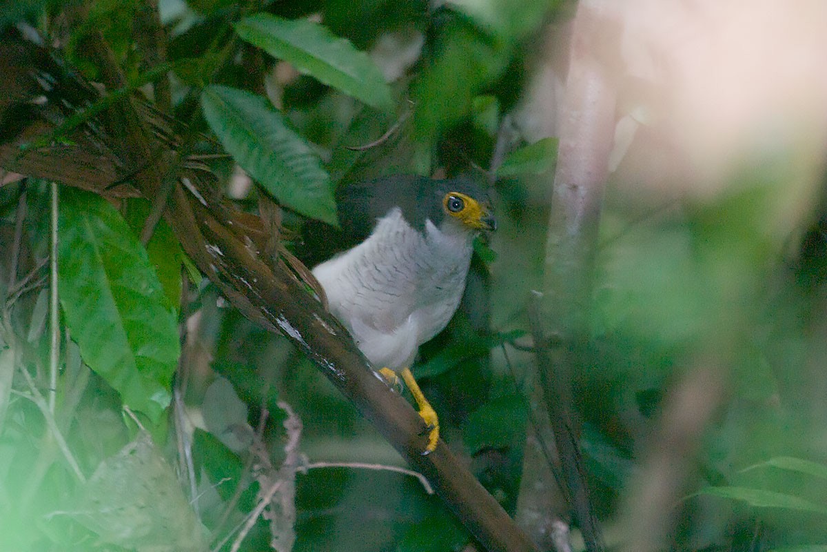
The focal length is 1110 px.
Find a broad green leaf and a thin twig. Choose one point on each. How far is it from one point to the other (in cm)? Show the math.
Broad green leaf: pixel (116, 303), depth ~ 87.5 cm
Thin twig: pixel (54, 303), depth ~ 92.1 cm
Offset across the image ~ 6.4 cm
Depth offset = 92.1 - 87.5 = 4.6 cm
Straight-line distance = sqrt(offset across the image**2 + depth offset**2) = sqrt(6.4**2 + 4.6**2) = 7.9 cm
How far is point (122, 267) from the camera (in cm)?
88.2
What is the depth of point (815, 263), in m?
1.059
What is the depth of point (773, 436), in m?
1.079
